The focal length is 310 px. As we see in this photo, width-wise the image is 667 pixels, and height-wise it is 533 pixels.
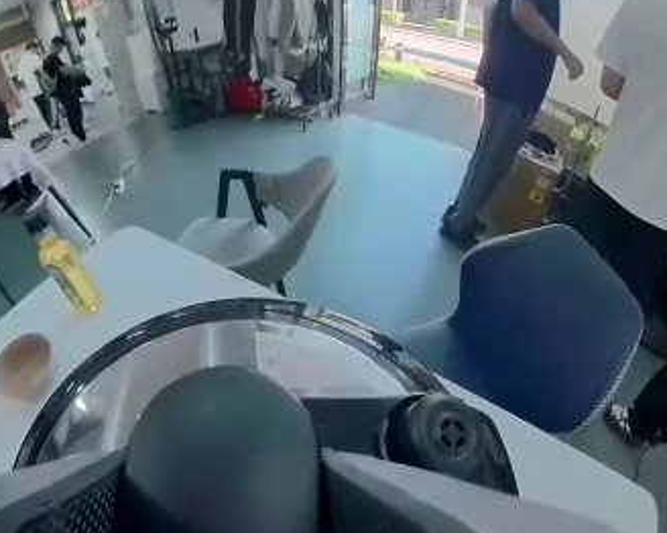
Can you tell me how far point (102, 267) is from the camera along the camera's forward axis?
566mm

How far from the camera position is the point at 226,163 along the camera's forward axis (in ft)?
8.77

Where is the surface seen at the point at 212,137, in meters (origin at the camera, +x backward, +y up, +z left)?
(-3.129, 1.475, 1.249)

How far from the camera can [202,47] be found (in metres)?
3.27

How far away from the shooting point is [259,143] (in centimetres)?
299.6

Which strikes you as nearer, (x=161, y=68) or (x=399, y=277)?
(x=399, y=277)

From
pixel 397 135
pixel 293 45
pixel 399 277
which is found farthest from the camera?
pixel 397 135

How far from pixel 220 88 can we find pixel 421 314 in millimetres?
3609

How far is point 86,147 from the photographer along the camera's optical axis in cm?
313.2

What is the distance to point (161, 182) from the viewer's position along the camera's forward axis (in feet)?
7.93

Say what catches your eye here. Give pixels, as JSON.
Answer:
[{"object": "black domed knob", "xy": [222, 477]}]

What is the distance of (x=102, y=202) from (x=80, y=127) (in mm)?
2892

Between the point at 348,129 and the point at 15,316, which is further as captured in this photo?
the point at 348,129

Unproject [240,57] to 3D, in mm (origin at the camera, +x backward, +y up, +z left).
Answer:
(-3259, 2527, 923)

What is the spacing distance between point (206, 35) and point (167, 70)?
27.68 inches

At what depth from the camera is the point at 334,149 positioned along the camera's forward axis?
2.96m

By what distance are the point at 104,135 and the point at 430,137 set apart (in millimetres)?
4164

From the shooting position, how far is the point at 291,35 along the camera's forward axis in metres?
2.61
